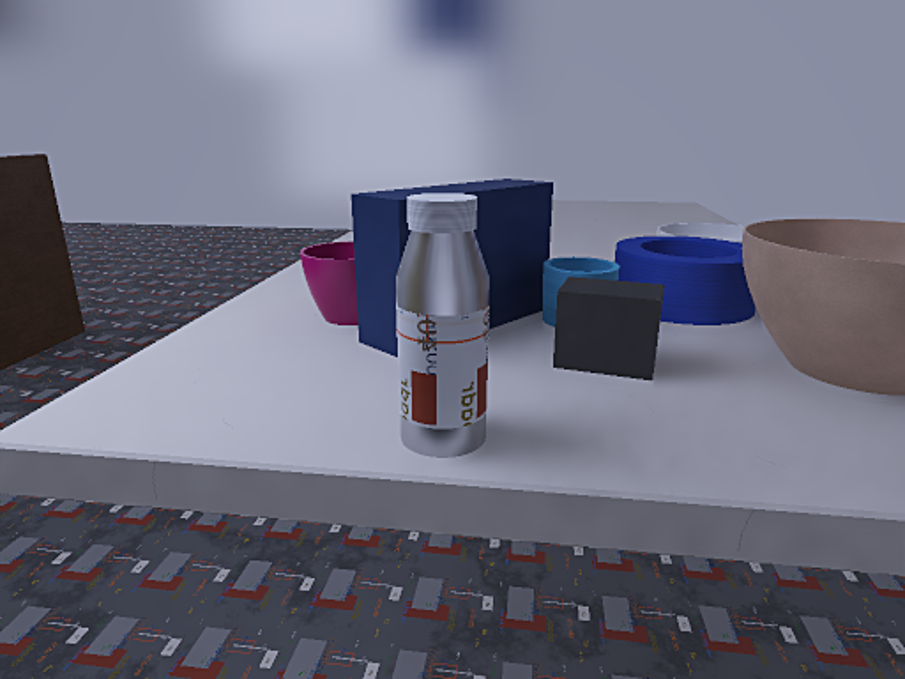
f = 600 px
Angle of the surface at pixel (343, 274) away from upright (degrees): 7
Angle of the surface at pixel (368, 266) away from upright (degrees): 0
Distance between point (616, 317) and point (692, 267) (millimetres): 129
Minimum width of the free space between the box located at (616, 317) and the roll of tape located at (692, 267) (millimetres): 86
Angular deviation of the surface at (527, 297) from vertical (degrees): 0
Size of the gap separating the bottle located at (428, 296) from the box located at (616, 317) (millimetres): 89
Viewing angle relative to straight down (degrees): 70
